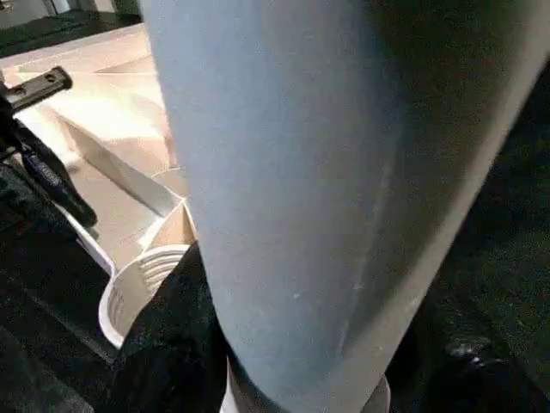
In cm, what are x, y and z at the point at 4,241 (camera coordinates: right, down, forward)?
(-23.0, 2.6, 28.4)

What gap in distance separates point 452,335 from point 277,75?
6.5 centimetres

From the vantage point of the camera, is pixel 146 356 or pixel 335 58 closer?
pixel 335 58

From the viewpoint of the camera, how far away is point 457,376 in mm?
67

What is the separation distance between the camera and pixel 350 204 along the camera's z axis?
1.76 inches

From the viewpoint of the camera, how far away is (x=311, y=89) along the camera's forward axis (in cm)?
3.7

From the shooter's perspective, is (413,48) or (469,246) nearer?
(413,48)

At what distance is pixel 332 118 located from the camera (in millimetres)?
38

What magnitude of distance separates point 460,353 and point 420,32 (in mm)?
63

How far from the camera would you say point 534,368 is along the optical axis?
17.6 cm

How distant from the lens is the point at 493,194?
27.8 cm

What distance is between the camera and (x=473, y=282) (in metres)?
0.218

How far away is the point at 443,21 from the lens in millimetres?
33

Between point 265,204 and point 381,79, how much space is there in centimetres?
2.1

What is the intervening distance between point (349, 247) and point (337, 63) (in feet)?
0.084

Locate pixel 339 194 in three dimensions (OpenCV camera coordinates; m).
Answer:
(0.008, -0.002, 0.044)

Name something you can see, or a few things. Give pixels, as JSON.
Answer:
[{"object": "empty socket", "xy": [142, 284]}]

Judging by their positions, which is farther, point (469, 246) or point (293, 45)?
point (469, 246)
